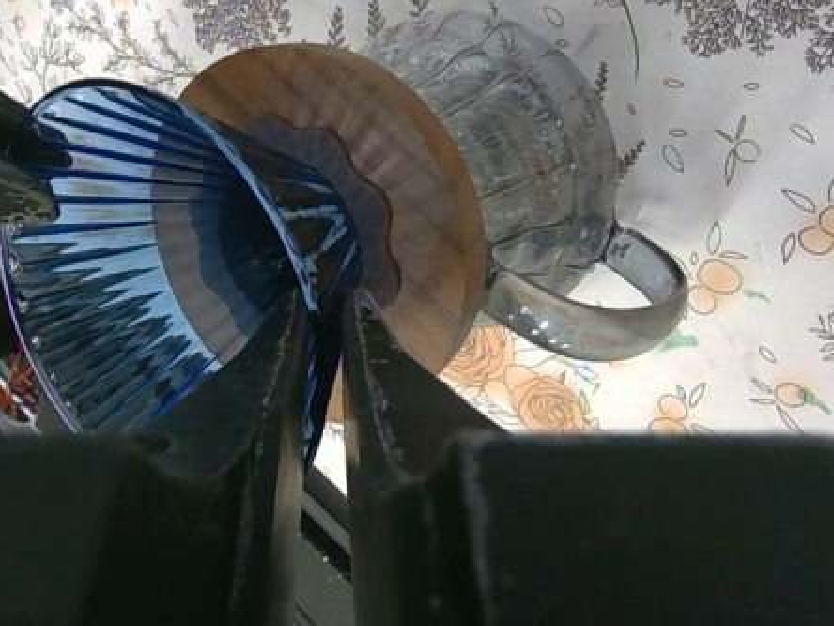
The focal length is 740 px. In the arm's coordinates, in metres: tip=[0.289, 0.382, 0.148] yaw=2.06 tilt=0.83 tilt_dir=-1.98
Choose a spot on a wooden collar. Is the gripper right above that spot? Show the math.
Wooden collar: at (399, 187)
Going straight down, the gripper lands at: (341, 298)
Gap right in the picture ~ 0.002 m
Gap up in the picture ~ 0.021 m
Picture right, in the arm's axes = (cos(yaw), sin(yaw)) = (cos(2.06), sin(2.06)) = (-0.470, 0.883)
Picture up, in the arm's axes = (-sin(yaw), cos(yaw)) = (-0.883, -0.470)
Move = gap right * picture right + gap up * picture up = 0.002 * (-0.470, 0.883) + 0.021 * (-0.883, -0.470) = (-0.019, -0.008) m
Target = tip + move = (0.289, 0.382) + (-0.019, -0.008) = (0.270, 0.374) m
Distance to move = sqrt((-0.019)**2 + (-0.008)**2) = 0.021 m
Lined up (within 0.02 m)? 0.021 >= 0.02, so no
